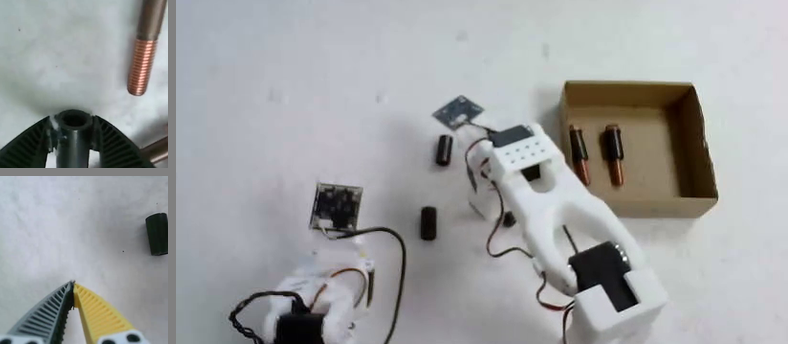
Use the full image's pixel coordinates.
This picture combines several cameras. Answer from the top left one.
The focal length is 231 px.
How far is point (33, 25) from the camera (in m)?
0.115
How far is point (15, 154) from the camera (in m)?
0.101
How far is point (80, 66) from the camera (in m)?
0.125
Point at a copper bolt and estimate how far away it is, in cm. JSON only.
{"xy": [149, 34], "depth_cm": 10.8}
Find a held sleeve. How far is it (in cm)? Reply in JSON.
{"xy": [73, 154], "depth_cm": 12.3}
